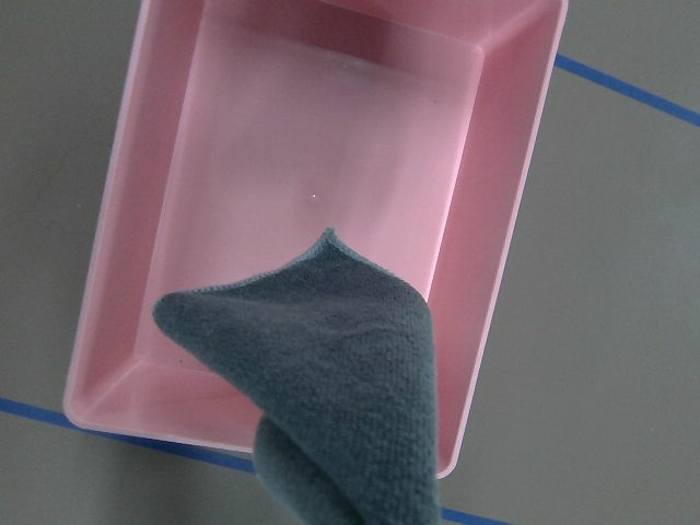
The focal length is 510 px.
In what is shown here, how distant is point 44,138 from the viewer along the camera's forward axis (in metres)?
0.372

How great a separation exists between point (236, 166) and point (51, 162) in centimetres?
13.4

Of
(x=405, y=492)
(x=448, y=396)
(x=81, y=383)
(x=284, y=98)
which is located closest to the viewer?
(x=405, y=492)

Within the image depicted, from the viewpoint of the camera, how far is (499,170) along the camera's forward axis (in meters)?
0.357

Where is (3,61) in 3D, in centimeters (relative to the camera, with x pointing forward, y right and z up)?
(36.2, -25.1, 14.4)

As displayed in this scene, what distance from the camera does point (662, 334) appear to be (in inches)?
18.16

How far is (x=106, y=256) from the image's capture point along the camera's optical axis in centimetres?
30.3

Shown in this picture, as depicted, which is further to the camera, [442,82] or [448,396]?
[442,82]

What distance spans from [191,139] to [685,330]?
46.3 centimetres

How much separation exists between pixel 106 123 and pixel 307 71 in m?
0.156

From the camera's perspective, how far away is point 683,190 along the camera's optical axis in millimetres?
451

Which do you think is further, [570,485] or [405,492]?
[570,485]

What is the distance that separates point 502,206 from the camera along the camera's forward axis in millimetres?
341

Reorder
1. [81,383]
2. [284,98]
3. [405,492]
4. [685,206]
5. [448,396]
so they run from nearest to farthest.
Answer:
[405,492] < [81,383] < [448,396] < [284,98] < [685,206]

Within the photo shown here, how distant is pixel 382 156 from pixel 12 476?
15.03 inches

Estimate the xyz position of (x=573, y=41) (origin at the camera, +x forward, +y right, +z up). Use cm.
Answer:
(42.2, 18.6, 18.4)

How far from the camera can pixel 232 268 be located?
39.9cm

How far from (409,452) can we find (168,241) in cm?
29.9

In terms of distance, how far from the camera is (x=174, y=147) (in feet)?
1.258

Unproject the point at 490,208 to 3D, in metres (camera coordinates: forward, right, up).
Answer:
(0.357, 0.098, 0.037)

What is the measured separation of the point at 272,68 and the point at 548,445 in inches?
15.72

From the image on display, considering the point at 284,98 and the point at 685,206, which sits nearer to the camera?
the point at 284,98

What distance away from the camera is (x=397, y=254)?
1.367 ft
